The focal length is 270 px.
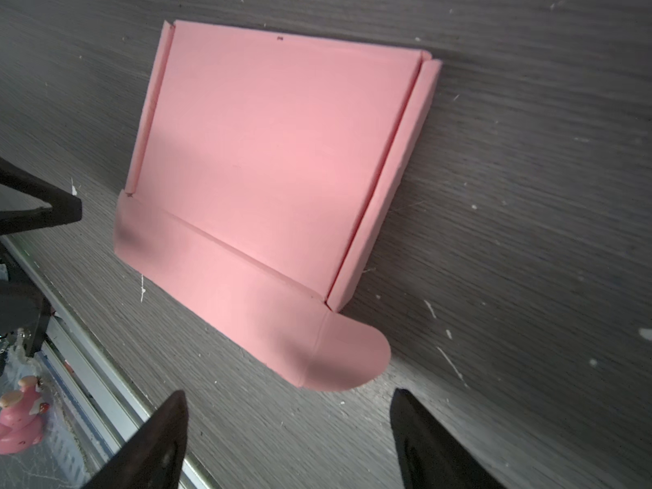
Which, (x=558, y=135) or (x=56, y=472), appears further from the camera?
(x=56, y=472)

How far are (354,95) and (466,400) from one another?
14.1 centimetres

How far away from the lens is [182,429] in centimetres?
8.1

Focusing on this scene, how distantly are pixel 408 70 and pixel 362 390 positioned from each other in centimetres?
14.6

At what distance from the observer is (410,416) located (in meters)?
0.083

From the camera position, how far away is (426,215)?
14.7 cm

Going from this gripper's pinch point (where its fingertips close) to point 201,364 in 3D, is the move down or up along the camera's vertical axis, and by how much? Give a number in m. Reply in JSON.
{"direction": "down", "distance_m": 0.031}

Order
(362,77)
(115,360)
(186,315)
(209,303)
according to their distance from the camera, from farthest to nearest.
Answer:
(115,360) → (186,315) → (209,303) → (362,77)

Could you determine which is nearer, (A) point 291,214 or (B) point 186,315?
(A) point 291,214

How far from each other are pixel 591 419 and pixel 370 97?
0.153 metres

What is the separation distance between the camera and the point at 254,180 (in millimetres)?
133

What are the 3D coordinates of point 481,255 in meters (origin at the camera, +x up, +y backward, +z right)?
(-0.005, -0.139, 0.072)

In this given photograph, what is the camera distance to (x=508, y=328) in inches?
5.33

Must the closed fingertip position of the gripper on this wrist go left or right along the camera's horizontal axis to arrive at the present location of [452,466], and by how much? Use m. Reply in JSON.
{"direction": "right", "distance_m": 0.041}

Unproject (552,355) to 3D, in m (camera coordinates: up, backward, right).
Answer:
(-0.045, -0.131, 0.096)

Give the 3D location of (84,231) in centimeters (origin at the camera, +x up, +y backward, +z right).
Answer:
(1.2, -24.1, -23.8)

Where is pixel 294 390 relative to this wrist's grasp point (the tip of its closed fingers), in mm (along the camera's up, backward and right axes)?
(-34, -74, -7)

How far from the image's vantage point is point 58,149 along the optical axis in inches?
10.18

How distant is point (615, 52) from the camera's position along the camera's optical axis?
5.01 inches

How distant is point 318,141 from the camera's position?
123 mm

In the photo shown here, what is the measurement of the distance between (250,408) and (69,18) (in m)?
0.400

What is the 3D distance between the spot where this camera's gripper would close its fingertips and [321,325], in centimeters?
3.4

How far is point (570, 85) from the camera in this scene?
0.431 ft

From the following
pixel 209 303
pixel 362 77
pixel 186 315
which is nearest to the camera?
pixel 362 77

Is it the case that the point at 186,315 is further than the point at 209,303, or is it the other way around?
the point at 186,315
